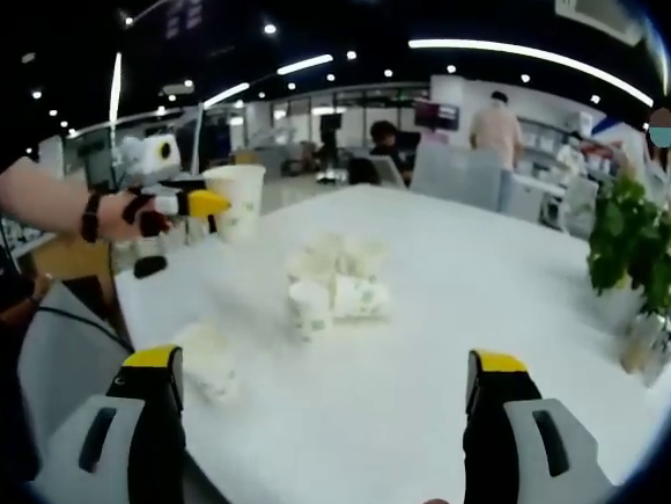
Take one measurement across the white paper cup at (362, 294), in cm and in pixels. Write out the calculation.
Physical size: about 5.9 cm
Opposite edges: (362, 278), (362, 316)
Apparent size = 316 - 278 = 38 px
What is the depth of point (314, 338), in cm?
31.3
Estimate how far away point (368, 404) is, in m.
0.235
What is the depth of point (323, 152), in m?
5.312
